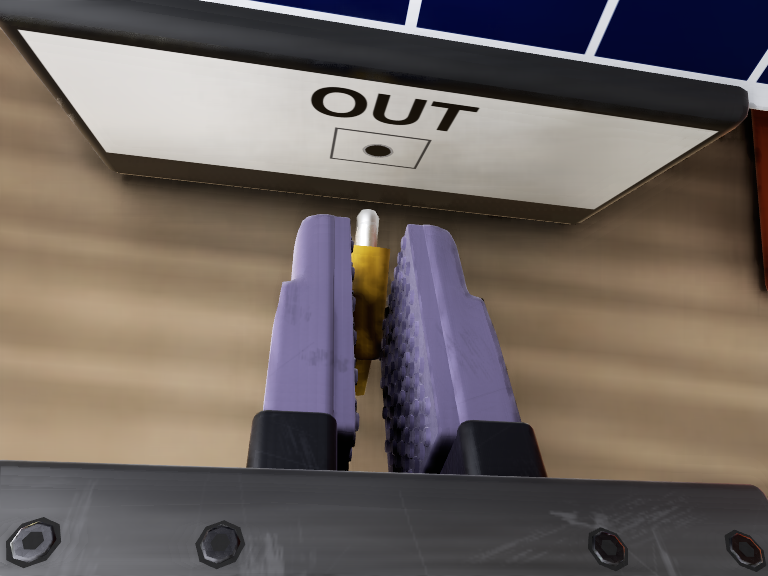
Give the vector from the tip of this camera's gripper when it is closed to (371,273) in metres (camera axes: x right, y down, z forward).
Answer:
(0.001, -0.003, 0.002)

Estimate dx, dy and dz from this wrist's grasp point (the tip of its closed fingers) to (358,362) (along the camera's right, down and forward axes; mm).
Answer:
(-2, 19, 4)

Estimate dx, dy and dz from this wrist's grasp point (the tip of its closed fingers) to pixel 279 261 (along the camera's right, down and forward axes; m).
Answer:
(-0.030, -0.008, 0.052)

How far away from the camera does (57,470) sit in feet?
0.200

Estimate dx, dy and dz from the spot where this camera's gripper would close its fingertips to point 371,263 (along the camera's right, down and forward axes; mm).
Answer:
(1, -5, 2)

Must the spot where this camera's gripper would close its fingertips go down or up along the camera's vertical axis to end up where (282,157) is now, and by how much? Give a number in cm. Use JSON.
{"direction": "up", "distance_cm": 3.5}

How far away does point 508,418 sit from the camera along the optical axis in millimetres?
84

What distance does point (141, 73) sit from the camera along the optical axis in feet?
0.390

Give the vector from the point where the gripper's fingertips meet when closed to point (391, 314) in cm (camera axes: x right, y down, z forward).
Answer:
(0.6, 0.7, -0.3)

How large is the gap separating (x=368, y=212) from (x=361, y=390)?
1.70 inches

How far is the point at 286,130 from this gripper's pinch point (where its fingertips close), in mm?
44

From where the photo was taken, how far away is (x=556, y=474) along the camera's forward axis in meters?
0.185

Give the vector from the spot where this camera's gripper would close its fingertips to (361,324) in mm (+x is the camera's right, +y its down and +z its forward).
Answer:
(-1, 9, 2)

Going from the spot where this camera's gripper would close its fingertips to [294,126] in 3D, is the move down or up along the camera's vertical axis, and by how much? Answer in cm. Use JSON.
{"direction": "up", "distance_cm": 3.9}

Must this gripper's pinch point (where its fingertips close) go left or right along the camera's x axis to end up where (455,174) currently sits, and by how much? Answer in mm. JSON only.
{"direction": "right", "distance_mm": 25}

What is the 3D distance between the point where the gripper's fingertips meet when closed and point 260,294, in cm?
6.0

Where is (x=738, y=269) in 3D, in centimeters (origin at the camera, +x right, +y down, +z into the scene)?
(13.3, -0.7, 21.1)

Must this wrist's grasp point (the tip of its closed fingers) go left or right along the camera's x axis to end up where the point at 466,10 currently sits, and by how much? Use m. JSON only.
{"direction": "right", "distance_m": 0.020}
